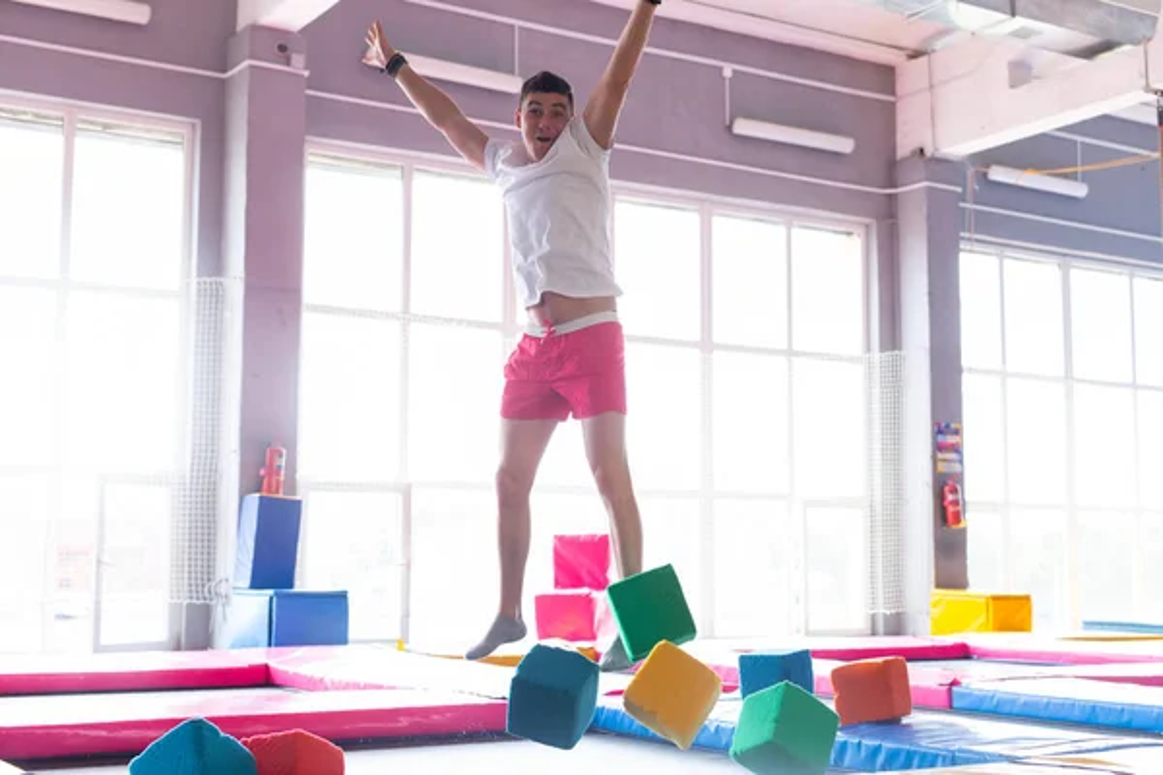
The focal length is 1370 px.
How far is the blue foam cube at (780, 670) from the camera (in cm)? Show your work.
Endpoints: (738, 676), (813, 670)
Actual span ≈ 19.2 cm
Span in the image = √((813 - 738)² + (676 - 670)²) = 75 px
Depth = focal length · actual span / span in the image = 1370 · 19.2 / 75 = 350.7 cm
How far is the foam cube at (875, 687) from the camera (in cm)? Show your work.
Endpoints: (832, 691), (910, 691)
Actual span ≈ 22.1 cm
Span in the image = 910 - 832 = 78 px
Depth = focal length · actual span / span in the image = 1370 · 22.1 / 78 = 388.2 cm
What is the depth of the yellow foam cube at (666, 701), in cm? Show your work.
Endpoints: (694, 656), (650, 730)
Actual span ≈ 17.6 cm
Span in the image = √((694 - 650)² + (730 - 656)²) = 86 px
Depth = focal length · actual span / span in the image = 1370 · 17.6 / 86 = 280.4 cm
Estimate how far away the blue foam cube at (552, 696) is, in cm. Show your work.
Endpoints: (564, 647), (543, 744)
Actual span ≈ 20.2 cm
Span in the image = √((564 - 543)² + (744 - 647)²) = 99 px
Depth = focal length · actual span / span in the image = 1370 · 20.2 / 99 = 279.5 cm
